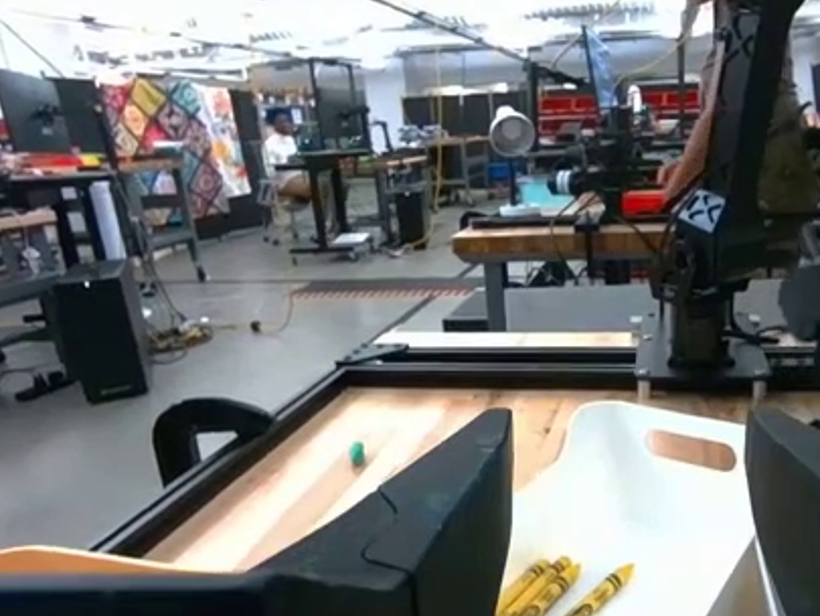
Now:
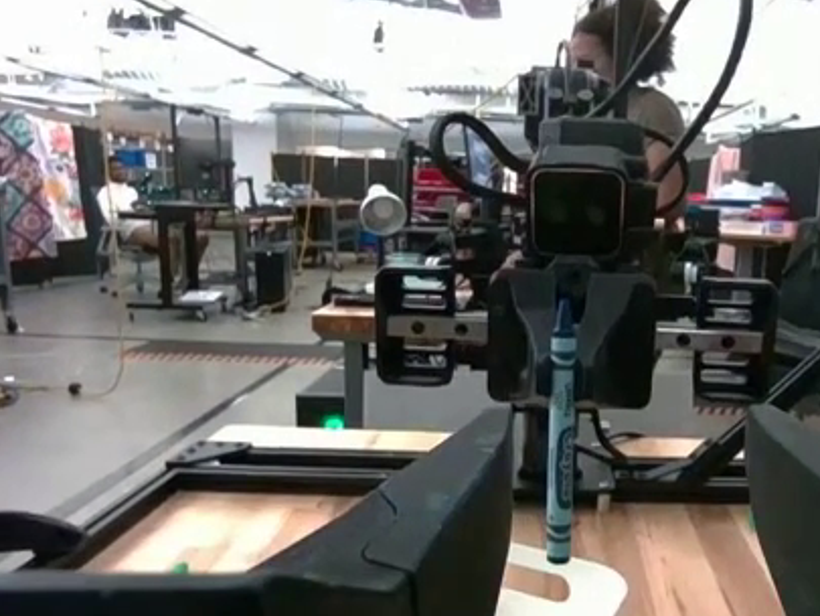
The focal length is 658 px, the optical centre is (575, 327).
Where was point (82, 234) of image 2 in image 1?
[246, 189]
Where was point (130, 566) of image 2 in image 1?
[314, 448]
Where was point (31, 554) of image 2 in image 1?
[234, 434]
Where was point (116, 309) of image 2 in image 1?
[281, 255]
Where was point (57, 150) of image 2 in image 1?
[220, 114]
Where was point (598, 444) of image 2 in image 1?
[749, 335]
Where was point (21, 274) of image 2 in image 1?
[203, 230]
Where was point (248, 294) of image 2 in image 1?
[391, 234]
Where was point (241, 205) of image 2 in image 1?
[379, 150]
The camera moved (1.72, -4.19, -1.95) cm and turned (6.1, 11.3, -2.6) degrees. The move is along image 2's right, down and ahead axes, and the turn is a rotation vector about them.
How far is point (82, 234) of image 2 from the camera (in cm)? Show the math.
Match in image 1: (246, 189)
Lens distortion: small
Without the rotation = (246, 189) rotated by (-6.1, -11.3, 2.6) degrees = (78, 228)
Parallax in y = 228 - 234 = -6 px, too small to triangulate
Depth ≈ 521.3 cm
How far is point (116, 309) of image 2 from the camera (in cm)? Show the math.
Match in image 1: (281, 255)
Lens distortion: small
Without the rotation = (281, 255) rotated by (-6.1, -11.3, 2.6) degrees = (113, 303)
Parallax in y = 303 - 309 = -6 px, too small to triangulate
Depth ≈ 506.0 cm
